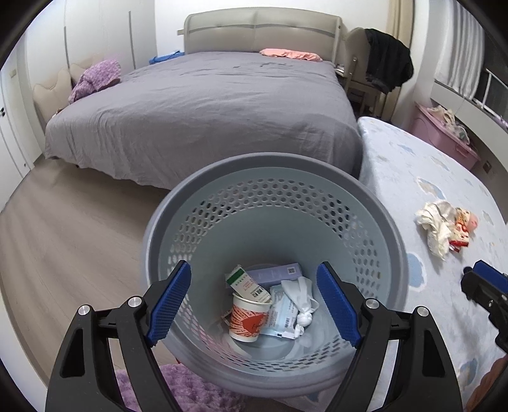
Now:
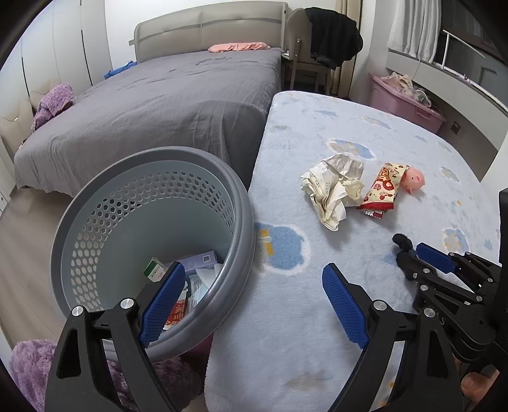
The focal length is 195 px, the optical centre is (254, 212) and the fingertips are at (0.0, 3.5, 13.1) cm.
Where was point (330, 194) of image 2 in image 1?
[441, 233]
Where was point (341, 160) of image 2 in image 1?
[445, 206]
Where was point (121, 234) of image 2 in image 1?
[214, 238]
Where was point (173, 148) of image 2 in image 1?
[306, 159]
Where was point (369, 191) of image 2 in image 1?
[453, 231]
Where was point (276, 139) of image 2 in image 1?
[384, 171]
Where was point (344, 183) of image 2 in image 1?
[445, 224]
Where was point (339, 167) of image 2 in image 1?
[442, 211]
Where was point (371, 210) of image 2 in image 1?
[453, 246]
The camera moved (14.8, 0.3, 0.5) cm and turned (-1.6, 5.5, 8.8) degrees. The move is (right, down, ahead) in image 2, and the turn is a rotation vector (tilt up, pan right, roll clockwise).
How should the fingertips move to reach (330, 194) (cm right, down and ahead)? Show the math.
In image 1: (441, 233)
Lens distortion: too large to triangulate
Depth by eye ≈ 17.4 cm
Right of the camera ≈ 7.2 cm
Down from the camera ≈ -1.6 cm
Offset = (right, down, depth) - fingertips = (7.2, -1.6, 17.4) - (0.0, 3.5, 13.1) = (7.2, -5.1, 4.3) cm
Would the fingertips close on that exact spot? no
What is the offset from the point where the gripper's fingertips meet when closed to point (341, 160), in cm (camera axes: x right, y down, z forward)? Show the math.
In image 1: (445, 206)
Lens distortion: too large to triangulate
Depth by eye ≈ 18.7 cm
Right of the camera ≈ 9.3 cm
Down from the camera ≈ -5.5 cm
Offset = (right, down, depth) - fingertips = (9.3, -5.5, 18.7) - (0.0, 3.5, 13.1) = (9.3, -9.0, 5.6) cm
Would the fingertips close on that exact spot? no
